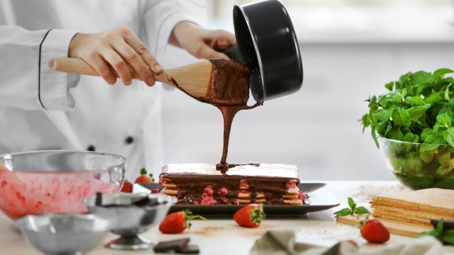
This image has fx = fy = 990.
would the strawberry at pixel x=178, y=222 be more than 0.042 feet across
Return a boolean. true
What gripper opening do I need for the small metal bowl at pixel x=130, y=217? It measures about 0.3 feet.
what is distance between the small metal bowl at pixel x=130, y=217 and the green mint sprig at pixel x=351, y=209 I'd say 1.1 feet.
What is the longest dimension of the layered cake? Looks like 0.6 feet.
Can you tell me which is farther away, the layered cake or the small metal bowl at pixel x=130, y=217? The layered cake, by depth.
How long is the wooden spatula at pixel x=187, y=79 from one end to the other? It comes to about 0.9 feet.
